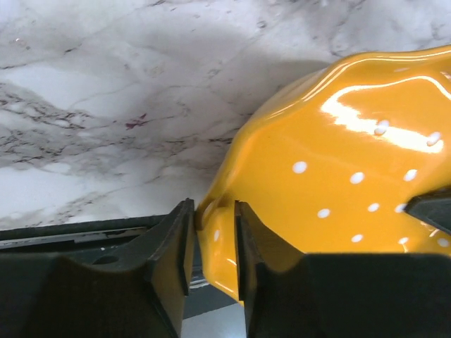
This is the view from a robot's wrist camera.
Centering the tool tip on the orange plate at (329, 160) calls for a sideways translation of 62 millimetres to the right.
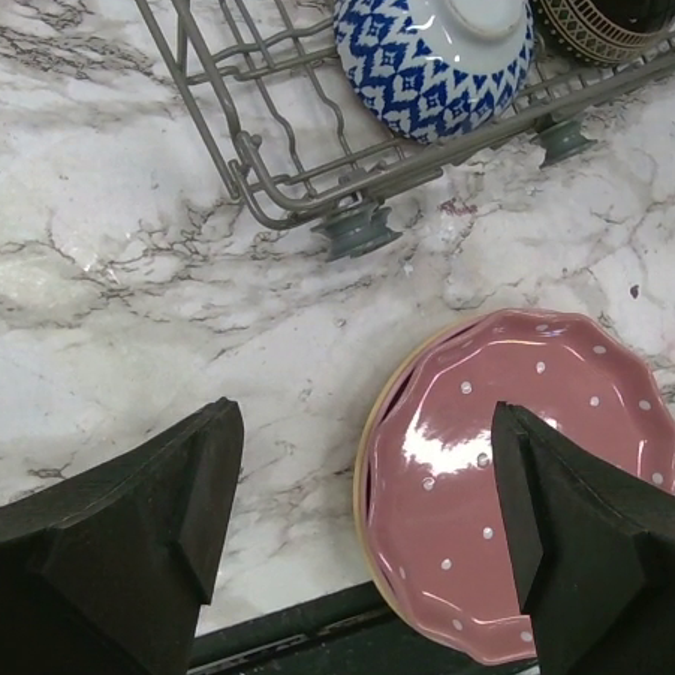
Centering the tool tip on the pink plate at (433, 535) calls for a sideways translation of 29 millimetres to the right.
